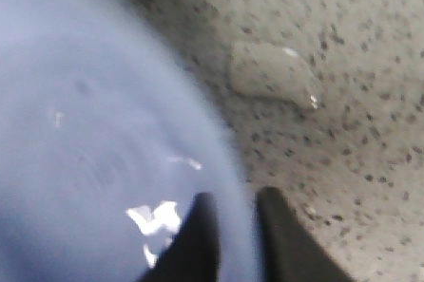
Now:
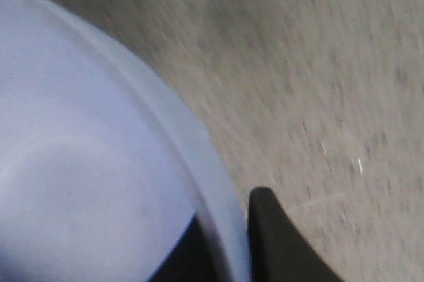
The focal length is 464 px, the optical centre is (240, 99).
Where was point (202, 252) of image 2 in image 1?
on the gripper
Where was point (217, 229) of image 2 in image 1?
on the gripper
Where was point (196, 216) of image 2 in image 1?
on the gripper
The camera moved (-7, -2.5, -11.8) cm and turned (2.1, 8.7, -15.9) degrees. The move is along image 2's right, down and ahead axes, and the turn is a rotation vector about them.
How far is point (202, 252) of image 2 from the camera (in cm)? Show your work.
Same point in image 1: it moves with the camera, so can't triangulate
Depth ~ 8.4 cm
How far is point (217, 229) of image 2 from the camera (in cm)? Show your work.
Same point in image 1: it moves with the camera, so can't triangulate
Depth ~ 9.2 cm
